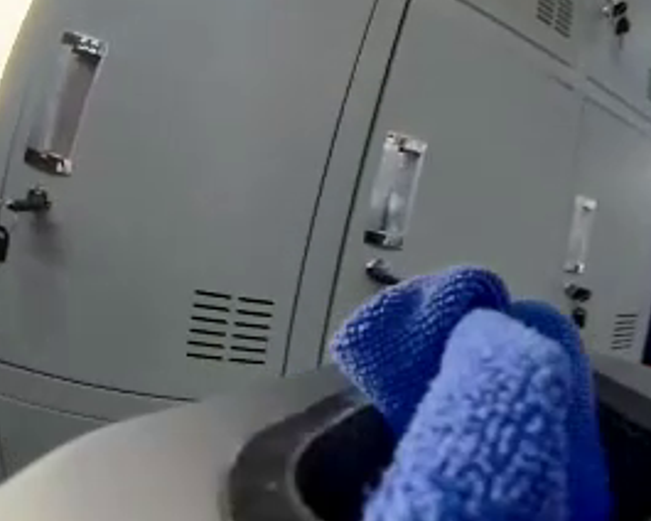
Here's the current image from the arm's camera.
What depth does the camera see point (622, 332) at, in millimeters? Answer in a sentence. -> In this image, the depth of point (622, 332) is roughly 493 millimeters.
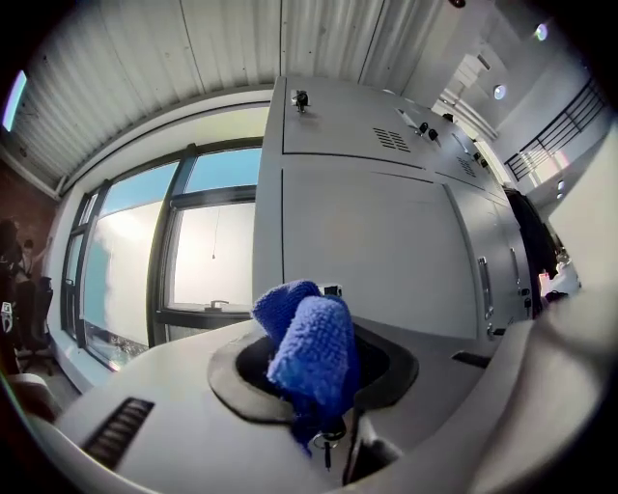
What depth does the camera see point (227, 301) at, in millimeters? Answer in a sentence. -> In this image, the depth of point (227, 301) is roughly 759 millimeters.
